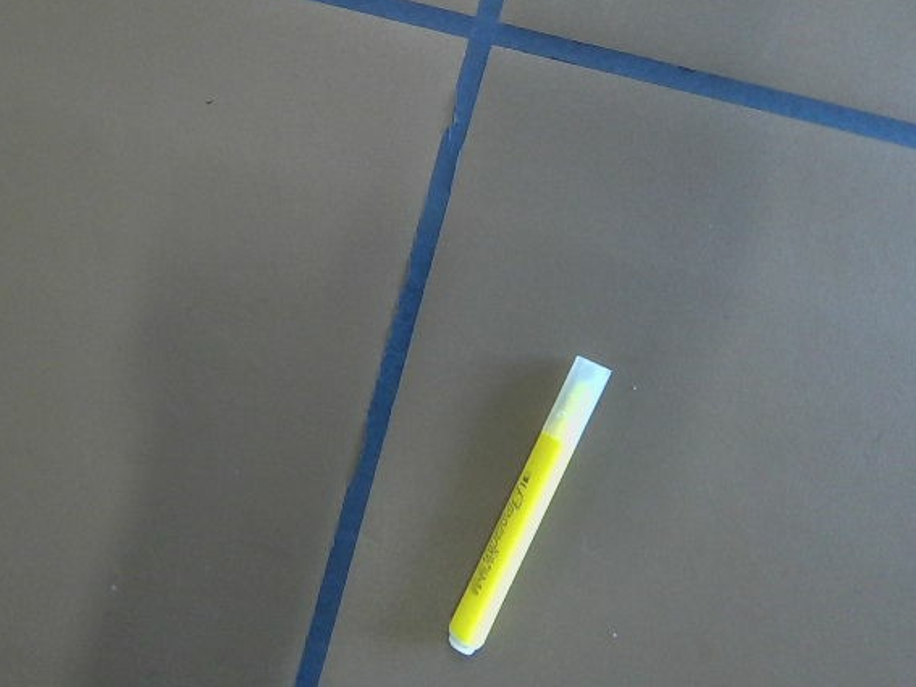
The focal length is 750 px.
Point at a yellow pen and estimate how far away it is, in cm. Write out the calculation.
Position in the image: (475, 613)
Edges: (458, 650), (593, 364)
Size in the image = sqrt((593 - 458)^2 + (650 - 364)^2) = 316 px
Physical size: about 13.4 cm
Distance = focal length * physical size / size in the image = 750 * 13.4 / 316 = 31.8 cm
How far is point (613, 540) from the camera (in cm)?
32.0
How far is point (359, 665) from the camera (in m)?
0.325
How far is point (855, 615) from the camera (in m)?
0.315
